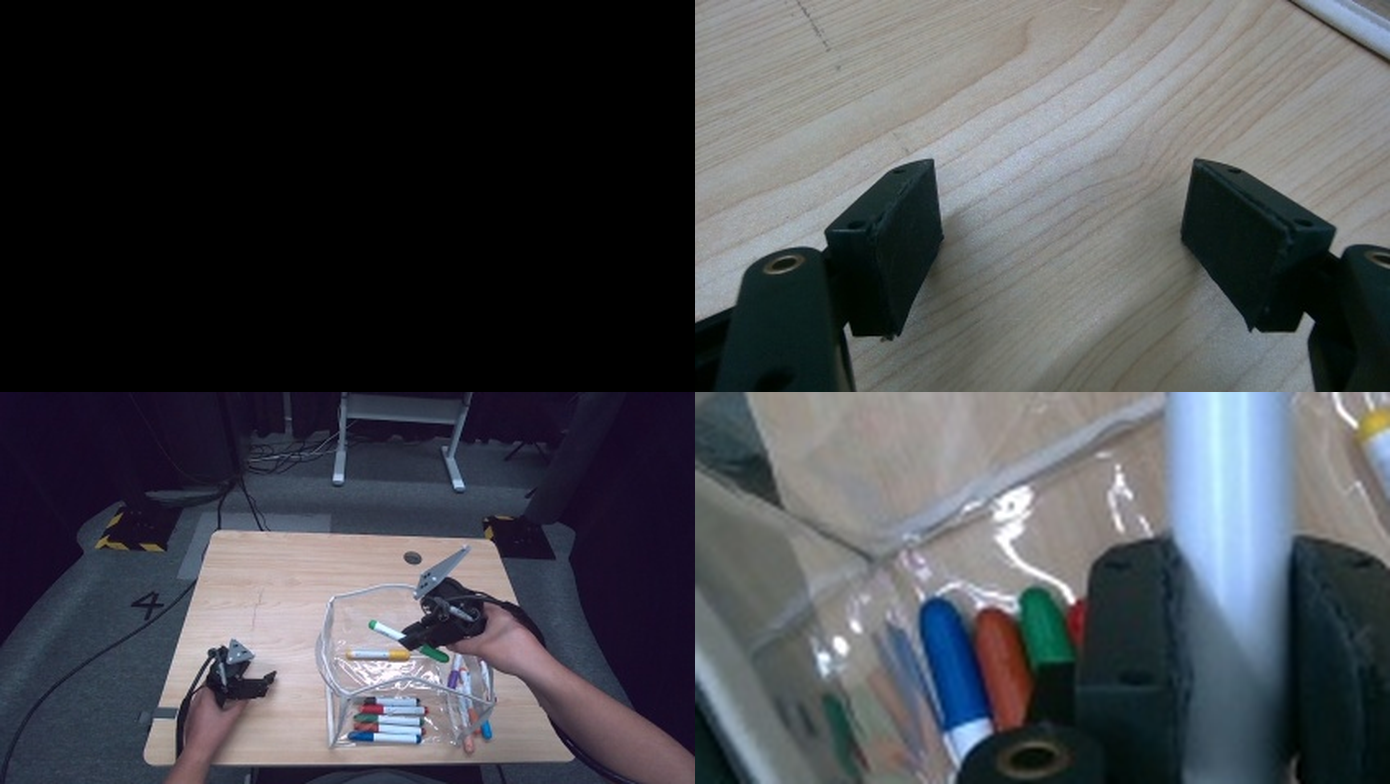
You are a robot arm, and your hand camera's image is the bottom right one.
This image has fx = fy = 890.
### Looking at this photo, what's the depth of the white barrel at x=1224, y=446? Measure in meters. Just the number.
0.11

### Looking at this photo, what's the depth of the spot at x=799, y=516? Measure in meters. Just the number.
0.35

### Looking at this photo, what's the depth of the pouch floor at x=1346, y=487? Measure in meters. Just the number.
0.30

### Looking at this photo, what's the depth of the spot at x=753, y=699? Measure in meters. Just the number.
0.12

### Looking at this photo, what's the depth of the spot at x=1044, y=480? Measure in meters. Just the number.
0.33

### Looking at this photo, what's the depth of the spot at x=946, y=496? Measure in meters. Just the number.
0.34

